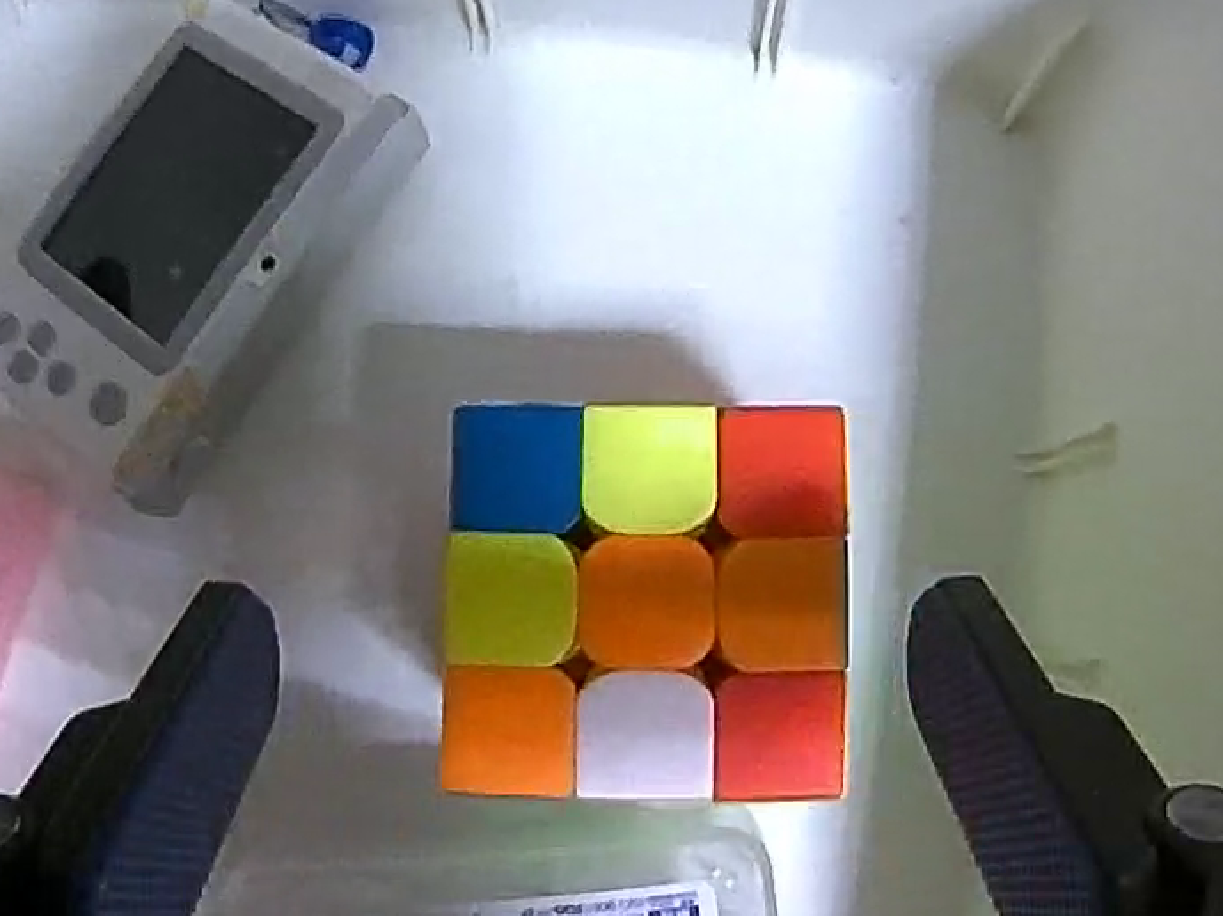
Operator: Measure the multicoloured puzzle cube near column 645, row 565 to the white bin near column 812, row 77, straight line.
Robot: 4.5 inches
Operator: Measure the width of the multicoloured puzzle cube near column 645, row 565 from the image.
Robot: 2.1 inches
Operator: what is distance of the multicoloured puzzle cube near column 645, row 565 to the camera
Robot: 5.5 inches
